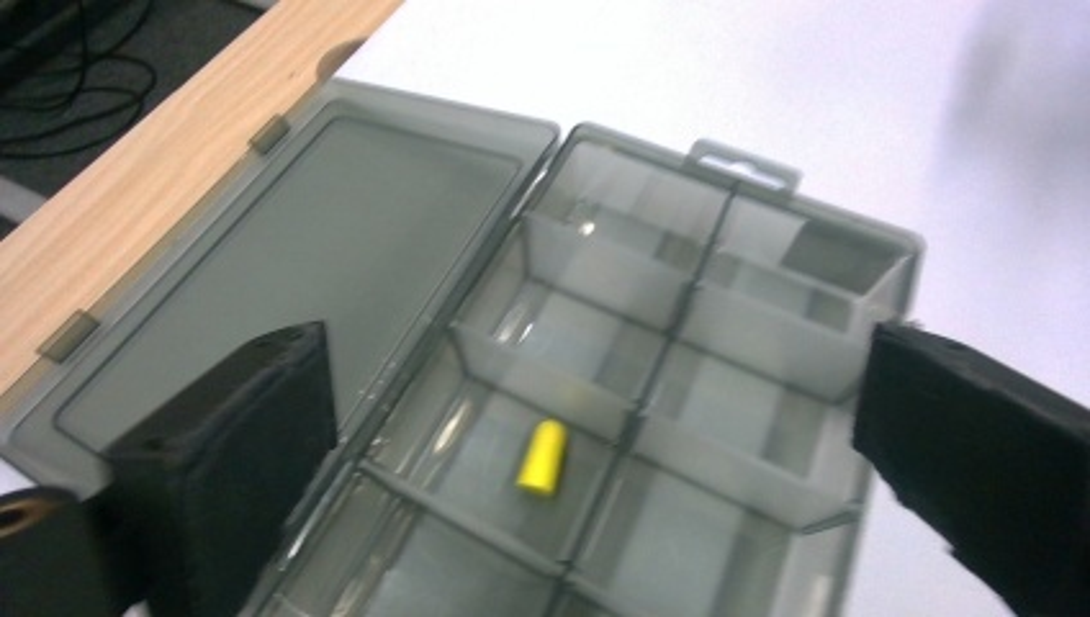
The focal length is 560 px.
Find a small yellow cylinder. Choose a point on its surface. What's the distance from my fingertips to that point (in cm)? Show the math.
Where the fingertips would meet: pixel (592, 345), depth ≈ 11.4 cm
Small yellow cylinder: pixel (543, 461), depth ≈ 18.5 cm
Ahead = object depth − fingertip depth = 18.5 − 11.4 = 7.1 cm
Right of the fingertips ≈ -1.0 cm
Down from the fingertips ≈ 4.3 cm
Total distance = √(ahead² + right² + down²) = √(7.1² + (-1.0)² + 4.3²) = 8.4 cm
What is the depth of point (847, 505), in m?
0.149
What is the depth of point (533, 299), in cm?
22.7
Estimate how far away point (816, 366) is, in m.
0.190
